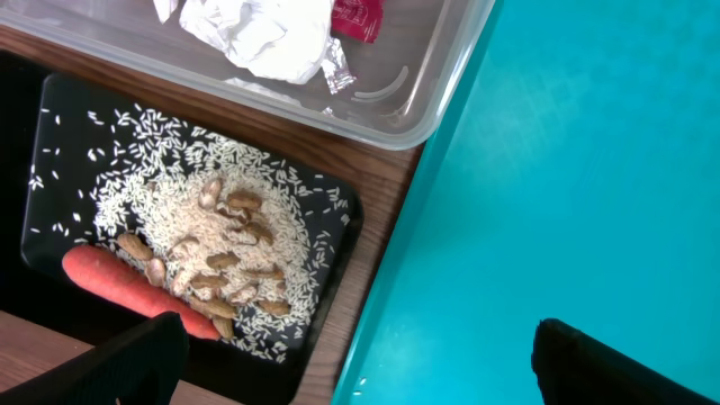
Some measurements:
How much farther the point at (100, 167) is than the point at (637, 142) from the camera: 3.7 centimeters.
Looking through the camera, the point at (128, 232) is about 28.9 centimeters away.
Out of the point at (437, 377) and the point at (604, 140), the one further from the camera is the point at (437, 377).
The range from the camera to the point at (513, 154) is 25.2 centimeters.
